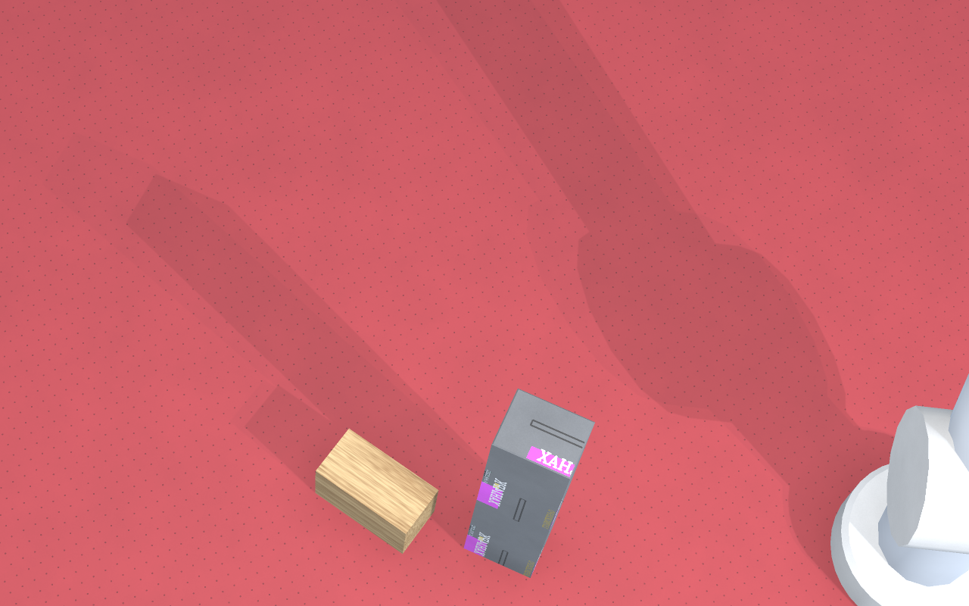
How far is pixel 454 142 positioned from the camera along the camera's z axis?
4.396ft

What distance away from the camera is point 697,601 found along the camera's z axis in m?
1.211

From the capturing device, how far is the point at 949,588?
1.193 metres

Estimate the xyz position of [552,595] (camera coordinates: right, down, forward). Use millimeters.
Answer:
(45, 193, 1203)

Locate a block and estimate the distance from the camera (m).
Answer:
[375, 491], 1.176 m

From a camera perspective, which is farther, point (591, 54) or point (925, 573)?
point (591, 54)

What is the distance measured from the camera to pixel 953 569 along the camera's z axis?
3.798ft

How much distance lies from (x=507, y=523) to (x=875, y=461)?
291 millimetres

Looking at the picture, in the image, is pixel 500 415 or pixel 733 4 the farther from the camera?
pixel 733 4

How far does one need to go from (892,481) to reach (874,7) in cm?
45.1

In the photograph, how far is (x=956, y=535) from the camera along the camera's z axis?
3.529 ft

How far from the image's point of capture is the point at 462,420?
1249 mm

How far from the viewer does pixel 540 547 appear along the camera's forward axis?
1144 mm

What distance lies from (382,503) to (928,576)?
356mm

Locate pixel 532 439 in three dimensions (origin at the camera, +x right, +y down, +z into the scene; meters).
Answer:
(0.027, 0.078, 1.032)

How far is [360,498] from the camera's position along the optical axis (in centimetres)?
117.3

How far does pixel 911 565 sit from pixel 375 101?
1.670ft

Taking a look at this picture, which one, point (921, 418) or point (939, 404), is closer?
point (921, 418)
